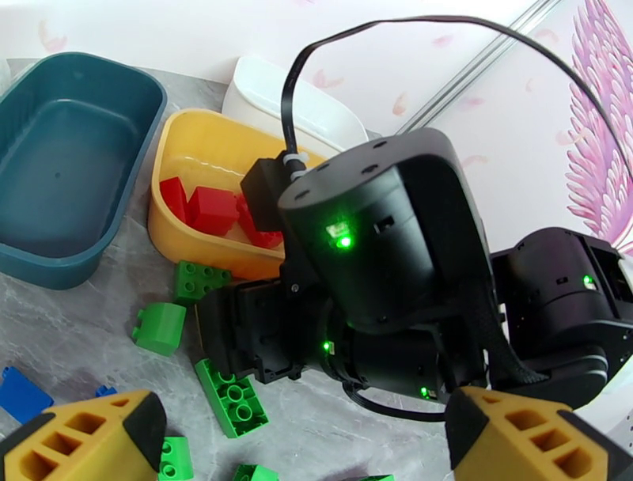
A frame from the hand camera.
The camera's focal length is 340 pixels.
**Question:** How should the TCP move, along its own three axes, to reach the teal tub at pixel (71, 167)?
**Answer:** 8.9 inches to the left, 1.5 inches up, 7.9 inches forward

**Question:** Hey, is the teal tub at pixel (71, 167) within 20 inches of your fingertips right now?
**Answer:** yes

